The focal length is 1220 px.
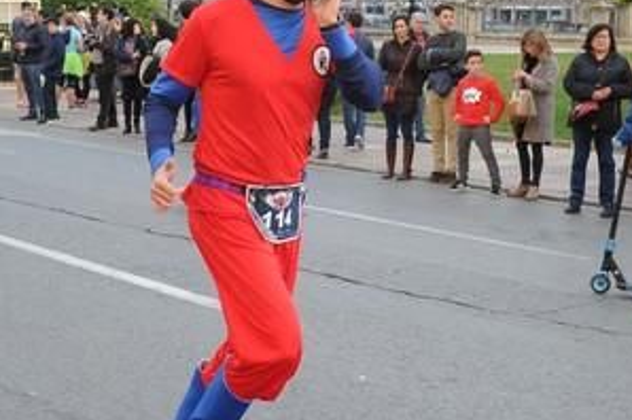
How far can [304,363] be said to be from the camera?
606 cm

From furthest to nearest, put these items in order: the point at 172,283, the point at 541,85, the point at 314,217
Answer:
the point at 541,85, the point at 314,217, the point at 172,283

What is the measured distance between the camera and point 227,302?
13.1ft

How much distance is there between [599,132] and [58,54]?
1194 centimetres

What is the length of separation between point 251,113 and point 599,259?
5.93m

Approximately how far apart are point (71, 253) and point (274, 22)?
5107 mm

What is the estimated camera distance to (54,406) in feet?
17.3

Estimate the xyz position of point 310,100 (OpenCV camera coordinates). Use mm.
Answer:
(-18, -372, 4124)

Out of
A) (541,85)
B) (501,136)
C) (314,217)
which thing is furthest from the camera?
(501,136)

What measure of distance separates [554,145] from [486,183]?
4.20 m

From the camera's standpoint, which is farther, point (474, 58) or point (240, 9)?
point (474, 58)

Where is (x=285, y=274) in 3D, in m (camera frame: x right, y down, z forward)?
(-0.11, 0.22, 4.20)

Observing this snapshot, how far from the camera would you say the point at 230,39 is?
4.02 meters

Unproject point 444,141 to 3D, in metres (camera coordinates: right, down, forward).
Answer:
(1.53, -0.82, 14.50)

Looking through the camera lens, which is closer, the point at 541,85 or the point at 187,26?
the point at 187,26

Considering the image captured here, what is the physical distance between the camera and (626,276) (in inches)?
346

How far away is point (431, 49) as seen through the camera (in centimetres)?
1414

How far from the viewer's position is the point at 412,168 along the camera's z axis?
50.7ft

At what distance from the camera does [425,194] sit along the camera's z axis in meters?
13.4

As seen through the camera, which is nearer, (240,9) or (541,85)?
(240,9)

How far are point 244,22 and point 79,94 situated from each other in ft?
70.2

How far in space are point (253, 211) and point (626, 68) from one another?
8.54m

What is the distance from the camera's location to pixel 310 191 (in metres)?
13.2
